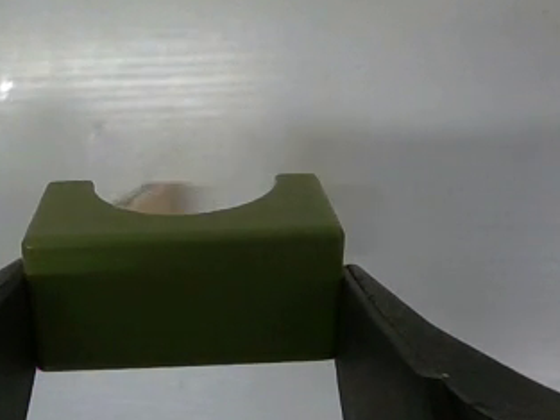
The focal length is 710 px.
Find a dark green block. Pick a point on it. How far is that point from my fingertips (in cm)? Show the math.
Where the fingertips would meet: pixel (186, 280), depth ≈ 14.9 cm
Dark green block: pixel (181, 276), depth ≈ 12.9 cm
Forward = object depth - fingertip depth = 12.9 - 14.9 = -2.0 cm
Right of the fingertips ≈ 0.0 cm
Down from the fingertips ≈ -0.3 cm
Distance = √(forward² + right² + down²) = √((-2.0)² + 0.0² + (-0.3)²) = 2.0 cm
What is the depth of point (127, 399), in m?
0.333
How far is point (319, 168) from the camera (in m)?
0.303
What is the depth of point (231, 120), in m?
0.305
